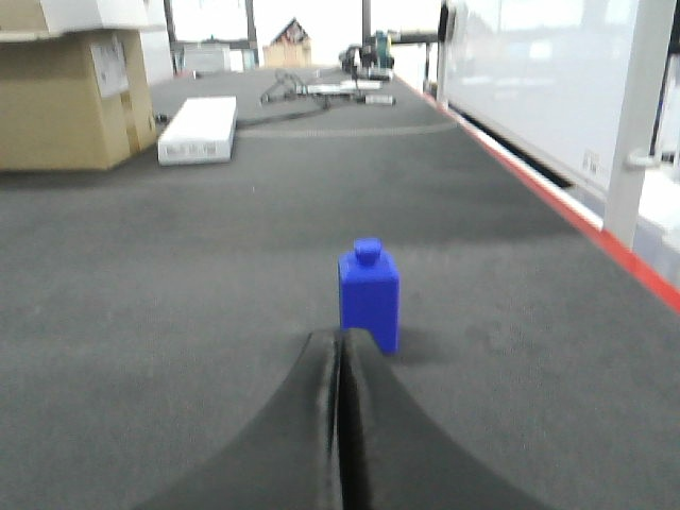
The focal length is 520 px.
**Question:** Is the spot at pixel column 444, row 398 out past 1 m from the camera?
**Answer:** no

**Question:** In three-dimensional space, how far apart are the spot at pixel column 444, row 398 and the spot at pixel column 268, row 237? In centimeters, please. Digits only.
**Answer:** 37.6

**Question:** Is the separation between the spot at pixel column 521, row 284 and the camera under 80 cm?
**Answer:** yes

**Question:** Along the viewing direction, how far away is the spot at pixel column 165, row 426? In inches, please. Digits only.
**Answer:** 14.7

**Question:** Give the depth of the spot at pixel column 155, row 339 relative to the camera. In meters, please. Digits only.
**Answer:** 0.479

